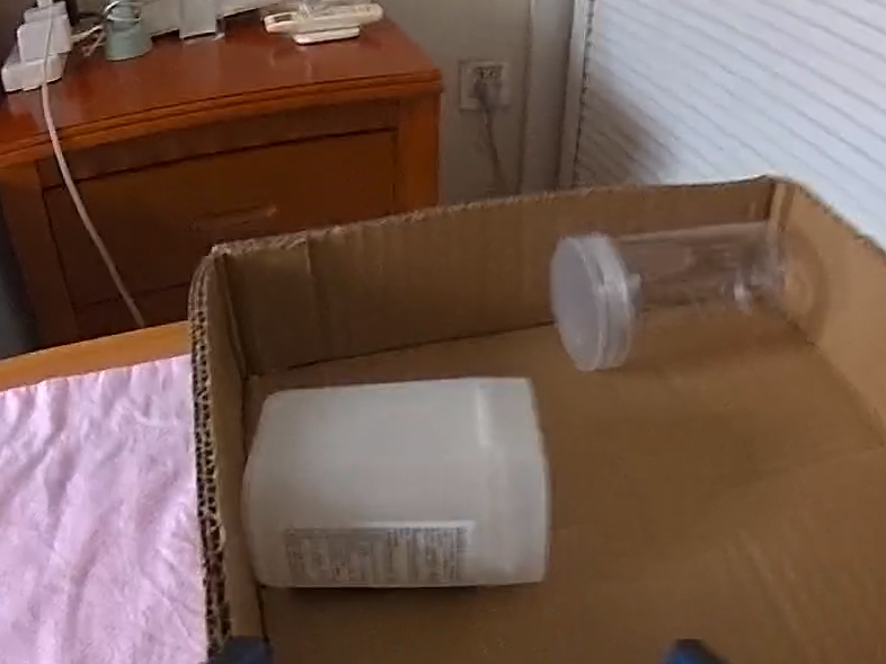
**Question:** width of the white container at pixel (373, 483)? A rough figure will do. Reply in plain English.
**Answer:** roughly 8 cm

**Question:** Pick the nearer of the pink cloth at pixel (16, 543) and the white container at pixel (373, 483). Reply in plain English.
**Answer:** Closer: the white container

